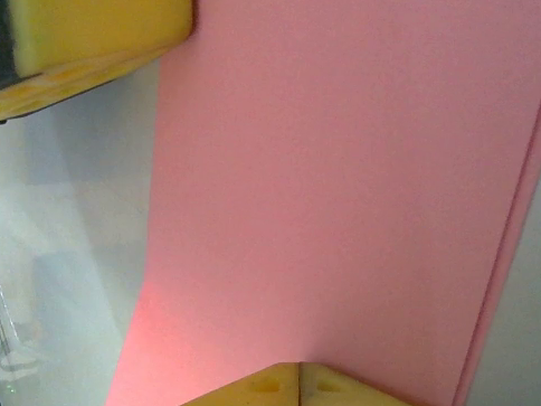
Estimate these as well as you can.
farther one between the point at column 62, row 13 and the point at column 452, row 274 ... The point at column 62, row 13.
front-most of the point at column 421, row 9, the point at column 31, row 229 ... The point at column 421, row 9.
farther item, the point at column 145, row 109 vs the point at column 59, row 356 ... The point at column 59, row 356.
